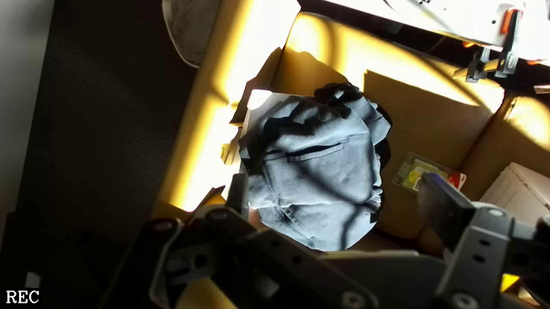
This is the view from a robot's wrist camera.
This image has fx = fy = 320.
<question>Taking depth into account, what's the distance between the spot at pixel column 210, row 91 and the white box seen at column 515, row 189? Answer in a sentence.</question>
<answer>The Euclidean distance from the spot at pixel column 210, row 91 to the white box seen at column 515, row 189 measures 697 mm.</answer>
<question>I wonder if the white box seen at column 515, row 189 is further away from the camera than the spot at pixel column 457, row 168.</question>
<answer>no</answer>
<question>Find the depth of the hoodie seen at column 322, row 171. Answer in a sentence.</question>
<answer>Relative to the camera, the hoodie seen at column 322, row 171 sits at a depth of 655 mm.</answer>
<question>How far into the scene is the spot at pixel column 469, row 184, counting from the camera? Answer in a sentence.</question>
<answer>From the viewpoint of this photo, the spot at pixel column 469, row 184 is 813 mm away.</answer>
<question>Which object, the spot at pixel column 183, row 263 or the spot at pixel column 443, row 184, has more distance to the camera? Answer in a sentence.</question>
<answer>Checking the spot at pixel column 183, row 263 against the spot at pixel column 443, row 184, the farther from the camera turns out to be the spot at pixel column 443, row 184.</answer>
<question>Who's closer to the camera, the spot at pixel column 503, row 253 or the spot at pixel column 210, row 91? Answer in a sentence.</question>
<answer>Of the spot at pixel column 503, row 253 and the spot at pixel column 210, row 91, the shallower in depth is the spot at pixel column 503, row 253.</answer>
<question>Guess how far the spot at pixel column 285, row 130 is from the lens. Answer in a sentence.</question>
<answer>From where the picture was taken, the spot at pixel column 285, row 130 is about 638 mm away.</answer>
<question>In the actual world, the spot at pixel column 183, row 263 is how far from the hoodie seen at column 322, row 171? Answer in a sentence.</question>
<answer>A straight line from the spot at pixel column 183, row 263 to the hoodie seen at column 322, row 171 would be 559 mm long.</answer>
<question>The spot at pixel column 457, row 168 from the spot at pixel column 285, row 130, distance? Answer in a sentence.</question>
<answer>Measured point to point, the spot at pixel column 457, row 168 and the spot at pixel column 285, row 130 are 504 mm apart.</answer>
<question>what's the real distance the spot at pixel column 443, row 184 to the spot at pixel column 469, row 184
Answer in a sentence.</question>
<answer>A straight line from the spot at pixel column 443, row 184 to the spot at pixel column 469, row 184 would be 794 mm long.</answer>
